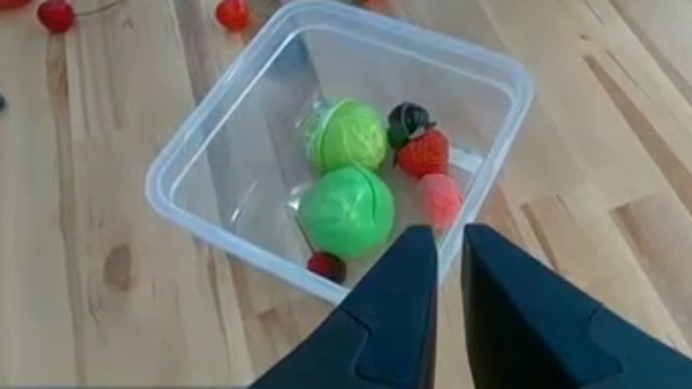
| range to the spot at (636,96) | 16.8 inches |
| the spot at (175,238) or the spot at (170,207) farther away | the spot at (175,238) |
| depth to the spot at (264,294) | 15.4 inches |
